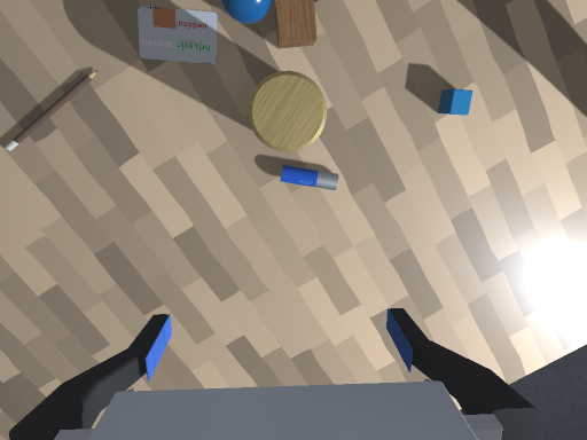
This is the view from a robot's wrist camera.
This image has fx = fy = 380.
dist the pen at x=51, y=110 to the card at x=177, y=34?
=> It's about 16.9 cm.
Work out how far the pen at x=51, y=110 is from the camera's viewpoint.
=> The camera is 43.2 cm from the pen at x=51, y=110.
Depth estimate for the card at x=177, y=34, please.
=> I'd say 42.4 cm.
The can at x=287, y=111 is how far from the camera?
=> It's roughly 35.0 cm from the lens.
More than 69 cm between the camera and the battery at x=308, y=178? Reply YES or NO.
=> NO
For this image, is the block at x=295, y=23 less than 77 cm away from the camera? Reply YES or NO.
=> YES
